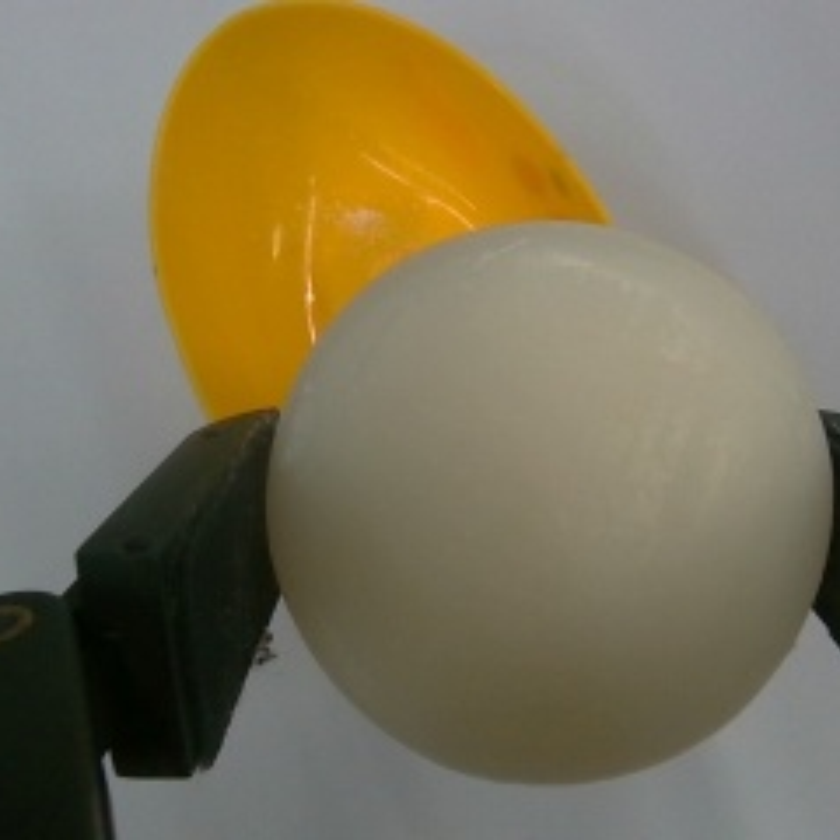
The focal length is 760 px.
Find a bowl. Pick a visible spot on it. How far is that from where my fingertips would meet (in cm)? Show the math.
Where the fingertips would meet: at (538, 463), depth ≈ 11.2 cm
Bowl: at (316, 194), depth ≈ 15.4 cm
Ahead = object depth - fingertip depth = 15.4 - 11.2 = 4.2 cm
Right of the fingertips ≈ -4.1 cm
Down from the fingertips ≈ -5.2 cm
Total distance = √(ahead² + right² + down²) = √(4.2² + (-4.1)² + (-5.2)²) = 7.8 cm
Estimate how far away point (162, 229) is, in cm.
13.6
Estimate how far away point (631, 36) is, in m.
0.185
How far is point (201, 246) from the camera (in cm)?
14.1
